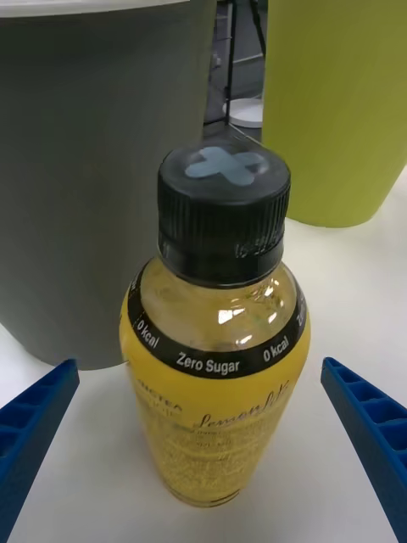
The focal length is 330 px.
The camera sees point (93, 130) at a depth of 0.126 m.
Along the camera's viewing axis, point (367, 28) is 0.244 m out.
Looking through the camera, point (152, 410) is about 0.107 m away.
